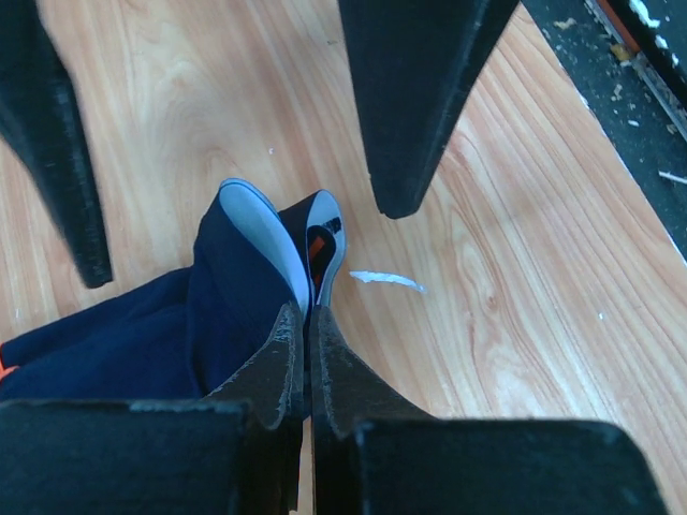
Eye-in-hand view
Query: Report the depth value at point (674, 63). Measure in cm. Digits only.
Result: 20.8
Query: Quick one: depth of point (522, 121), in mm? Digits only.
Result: 213
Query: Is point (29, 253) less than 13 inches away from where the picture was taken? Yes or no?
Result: yes
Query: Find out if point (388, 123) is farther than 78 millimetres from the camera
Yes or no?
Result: yes
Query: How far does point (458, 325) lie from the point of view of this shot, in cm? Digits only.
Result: 19.9
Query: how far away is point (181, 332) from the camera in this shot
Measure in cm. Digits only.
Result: 18.9
